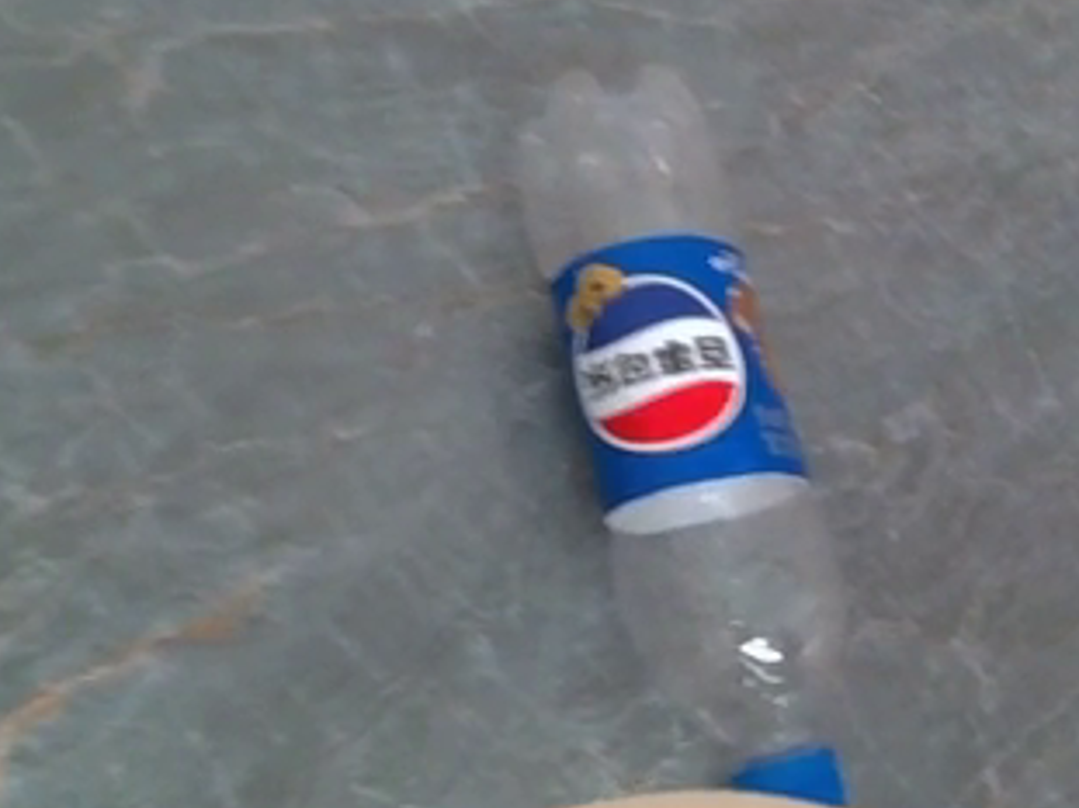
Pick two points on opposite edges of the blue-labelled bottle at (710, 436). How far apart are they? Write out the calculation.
True size ≈ 5.6 cm
Edge pixels: (599, 464), (787, 418)
Size in pixels = sqrt((787 - 599)^2 + (464 - 418)^2) = 194 px
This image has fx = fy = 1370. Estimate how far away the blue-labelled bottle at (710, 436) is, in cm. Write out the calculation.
Depth = focal length * true size / size in pixels = 1370 * 5.6 / 194 = 39.5 cm
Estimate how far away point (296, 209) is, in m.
0.410
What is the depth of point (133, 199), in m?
0.387
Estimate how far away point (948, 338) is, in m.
0.521
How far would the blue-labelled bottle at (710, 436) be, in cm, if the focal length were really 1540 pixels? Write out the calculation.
Depth = focal length * true size / size in pixels = 1540 * 5.6 / 194 = 44.5 cm
